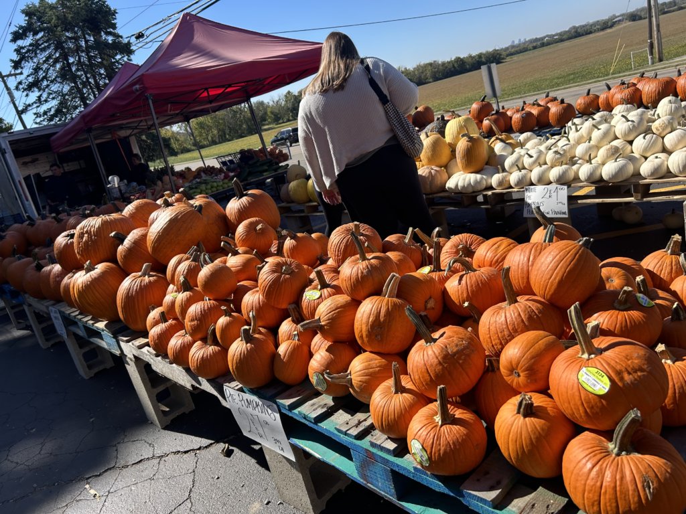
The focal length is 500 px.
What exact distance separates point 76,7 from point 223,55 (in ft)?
85.2

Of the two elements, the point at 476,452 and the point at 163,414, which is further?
the point at 163,414

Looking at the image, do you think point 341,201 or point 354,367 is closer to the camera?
point 354,367

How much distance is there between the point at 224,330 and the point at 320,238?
1.03 m

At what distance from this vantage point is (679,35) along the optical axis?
3288 centimetres

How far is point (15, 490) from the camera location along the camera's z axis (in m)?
3.40

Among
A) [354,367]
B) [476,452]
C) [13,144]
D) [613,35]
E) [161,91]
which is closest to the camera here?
[476,452]

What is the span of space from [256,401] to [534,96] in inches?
853

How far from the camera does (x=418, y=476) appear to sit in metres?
1.65

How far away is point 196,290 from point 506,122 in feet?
18.9

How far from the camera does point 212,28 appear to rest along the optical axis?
30.2 feet

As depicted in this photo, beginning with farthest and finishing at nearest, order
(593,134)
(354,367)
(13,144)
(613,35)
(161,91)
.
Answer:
(613,35) > (13,144) > (161,91) > (593,134) > (354,367)

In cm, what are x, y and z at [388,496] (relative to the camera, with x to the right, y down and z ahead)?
(17, 90, 187)

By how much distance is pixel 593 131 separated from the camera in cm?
488

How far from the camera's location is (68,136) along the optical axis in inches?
409

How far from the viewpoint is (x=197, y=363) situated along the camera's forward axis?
2604 mm

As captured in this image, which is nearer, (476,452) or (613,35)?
(476,452)

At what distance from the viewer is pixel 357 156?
3.60 m

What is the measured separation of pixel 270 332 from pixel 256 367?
29cm

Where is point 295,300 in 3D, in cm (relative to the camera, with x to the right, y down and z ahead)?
(-24, 22, 249)

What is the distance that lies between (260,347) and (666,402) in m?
1.61

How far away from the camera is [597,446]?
1327 mm

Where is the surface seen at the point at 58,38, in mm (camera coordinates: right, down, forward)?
(-15477, -11904, 27266)
